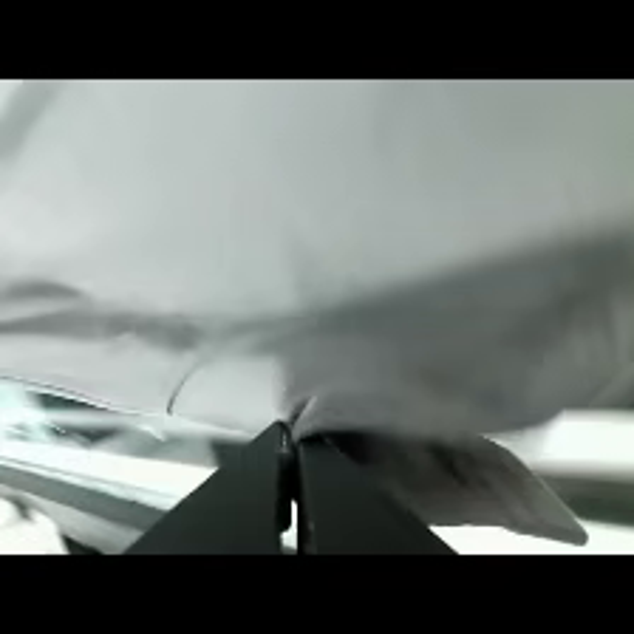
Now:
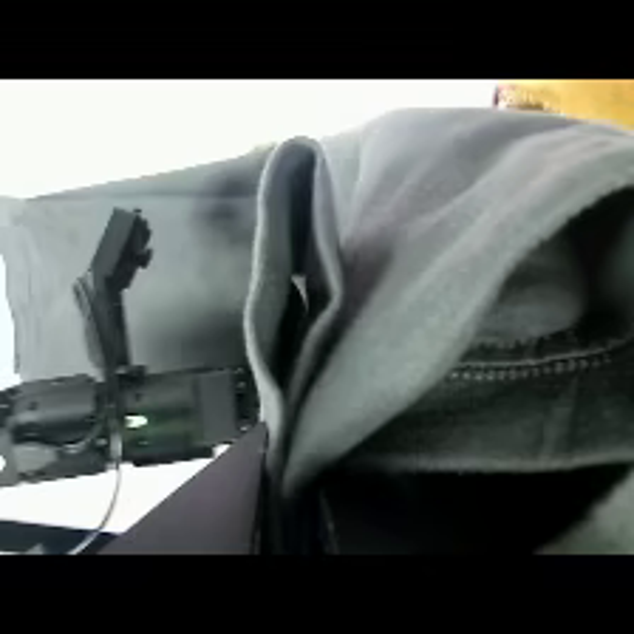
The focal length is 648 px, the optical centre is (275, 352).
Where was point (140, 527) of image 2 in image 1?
on the gripper
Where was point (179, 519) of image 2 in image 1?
on the gripper
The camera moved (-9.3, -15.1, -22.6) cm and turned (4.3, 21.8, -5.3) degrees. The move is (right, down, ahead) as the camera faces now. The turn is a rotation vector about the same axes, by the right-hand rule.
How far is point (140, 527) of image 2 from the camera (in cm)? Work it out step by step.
Match in image 1: it moves with the camera, so can't triangulate
Depth by eye ≈ 12.8 cm
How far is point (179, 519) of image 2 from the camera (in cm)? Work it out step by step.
Match in image 1: it moves with the camera, so can't triangulate
Depth by eye ≈ 13.2 cm
